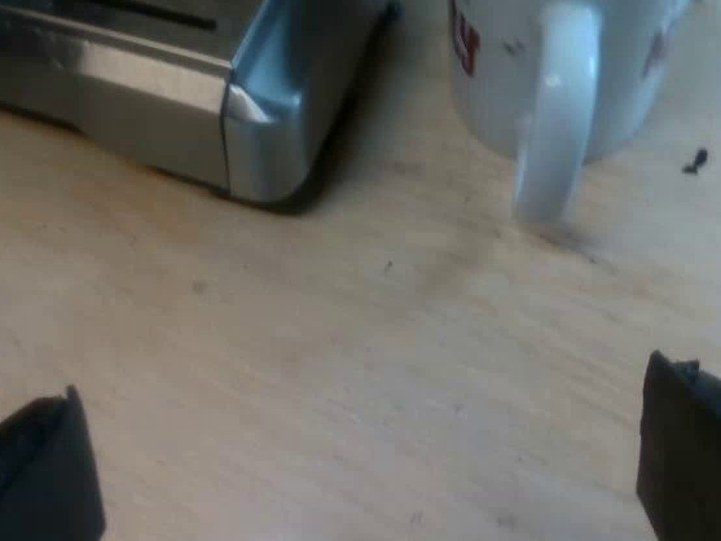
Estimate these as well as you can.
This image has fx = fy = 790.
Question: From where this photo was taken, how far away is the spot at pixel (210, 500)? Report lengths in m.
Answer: Estimated at 0.259 m.

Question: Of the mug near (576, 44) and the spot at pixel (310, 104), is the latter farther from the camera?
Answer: yes

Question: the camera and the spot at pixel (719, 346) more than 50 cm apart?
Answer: no

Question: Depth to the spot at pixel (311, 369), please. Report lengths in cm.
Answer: Somewhere near 27.7 cm.

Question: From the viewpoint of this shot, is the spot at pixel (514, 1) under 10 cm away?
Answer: no

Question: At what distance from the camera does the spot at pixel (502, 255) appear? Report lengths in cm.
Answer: 29.0 cm.

